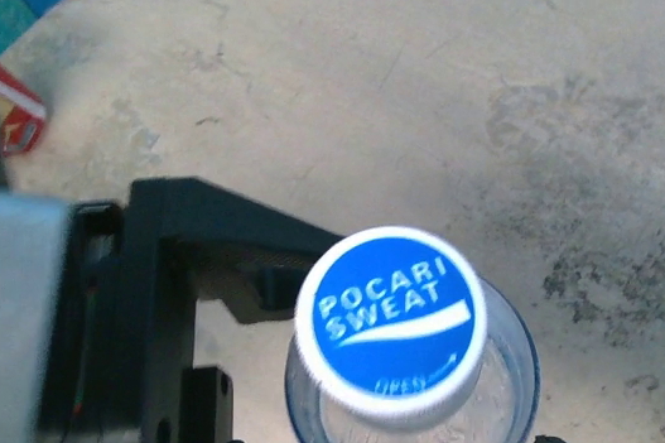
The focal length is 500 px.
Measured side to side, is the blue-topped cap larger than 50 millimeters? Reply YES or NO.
NO

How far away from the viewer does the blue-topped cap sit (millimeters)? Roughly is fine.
approximately 73 millimeters

